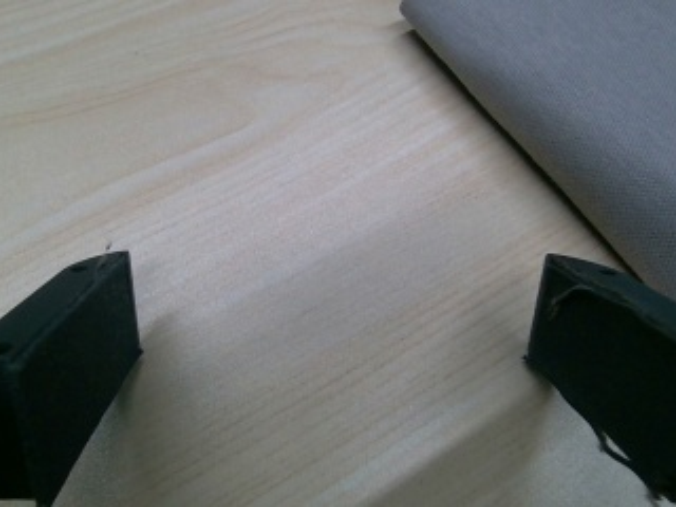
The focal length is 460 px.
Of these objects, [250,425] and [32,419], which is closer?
[32,419]

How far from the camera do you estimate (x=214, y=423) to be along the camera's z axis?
0.09 metres

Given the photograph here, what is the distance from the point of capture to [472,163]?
128 mm

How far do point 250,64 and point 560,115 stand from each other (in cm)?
8.8

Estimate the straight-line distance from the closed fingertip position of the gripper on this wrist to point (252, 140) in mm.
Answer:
47

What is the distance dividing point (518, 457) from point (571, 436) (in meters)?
0.01

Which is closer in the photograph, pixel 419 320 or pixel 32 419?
pixel 32 419

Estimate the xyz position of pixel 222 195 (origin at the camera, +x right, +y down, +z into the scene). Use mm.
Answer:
(-30, -15, 117)

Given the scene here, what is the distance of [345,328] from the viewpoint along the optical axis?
4.07 inches

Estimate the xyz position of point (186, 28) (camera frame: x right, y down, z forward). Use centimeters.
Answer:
(-5.0, -7.3, 14.5)

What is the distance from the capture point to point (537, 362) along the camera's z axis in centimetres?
10.0

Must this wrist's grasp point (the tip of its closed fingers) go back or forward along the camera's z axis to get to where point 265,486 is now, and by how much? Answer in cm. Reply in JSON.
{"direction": "back", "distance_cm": 2.6}

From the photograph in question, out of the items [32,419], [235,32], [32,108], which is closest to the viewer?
[32,419]

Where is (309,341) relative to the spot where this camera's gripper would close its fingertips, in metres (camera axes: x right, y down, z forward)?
(-0.005, 0.012, -0.012)

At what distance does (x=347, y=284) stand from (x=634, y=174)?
0.07 metres

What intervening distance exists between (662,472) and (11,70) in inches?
7.15

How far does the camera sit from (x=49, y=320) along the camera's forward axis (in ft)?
0.20

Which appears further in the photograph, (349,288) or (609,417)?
(349,288)

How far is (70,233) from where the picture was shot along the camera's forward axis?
10.8 centimetres

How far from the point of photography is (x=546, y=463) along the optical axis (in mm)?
95

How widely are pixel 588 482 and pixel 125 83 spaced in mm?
153

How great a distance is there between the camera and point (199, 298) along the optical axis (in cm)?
10.4

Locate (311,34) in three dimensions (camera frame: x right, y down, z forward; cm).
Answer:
(-0.9, -7.0, 14.7)

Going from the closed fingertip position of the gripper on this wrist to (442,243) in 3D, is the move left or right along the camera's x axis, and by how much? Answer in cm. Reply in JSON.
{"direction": "right", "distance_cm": 2.6}

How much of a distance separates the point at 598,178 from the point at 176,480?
0.11 m

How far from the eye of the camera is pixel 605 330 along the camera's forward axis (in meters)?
0.08

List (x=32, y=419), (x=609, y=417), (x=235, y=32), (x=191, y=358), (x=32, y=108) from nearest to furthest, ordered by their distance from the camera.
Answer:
(x=32, y=419) < (x=609, y=417) < (x=191, y=358) < (x=32, y=108) < (x=235, y=32)
